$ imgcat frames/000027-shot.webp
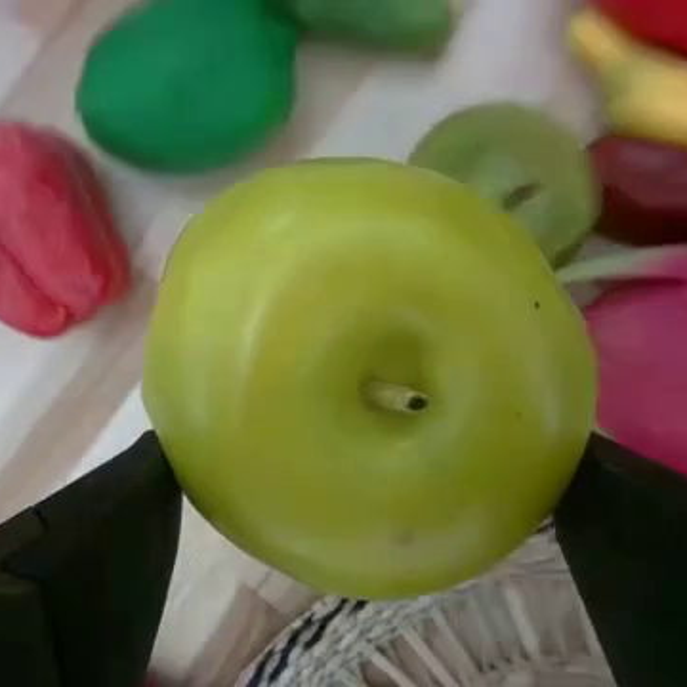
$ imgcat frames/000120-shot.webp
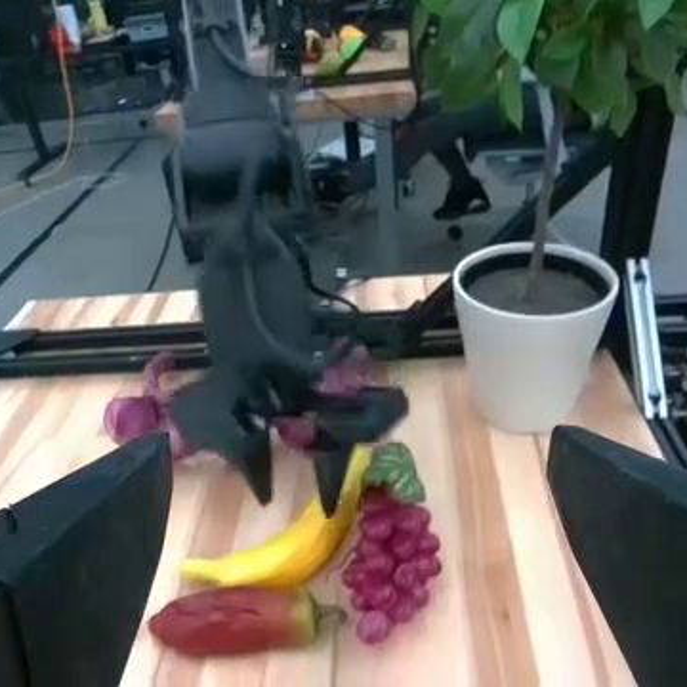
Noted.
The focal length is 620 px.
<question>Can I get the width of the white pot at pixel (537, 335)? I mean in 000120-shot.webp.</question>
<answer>12.2 centimeters</answer>
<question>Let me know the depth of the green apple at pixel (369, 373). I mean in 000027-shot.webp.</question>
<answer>8.6 centimeters</answer>
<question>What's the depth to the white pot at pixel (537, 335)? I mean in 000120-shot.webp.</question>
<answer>49.0 centimeters</answer>
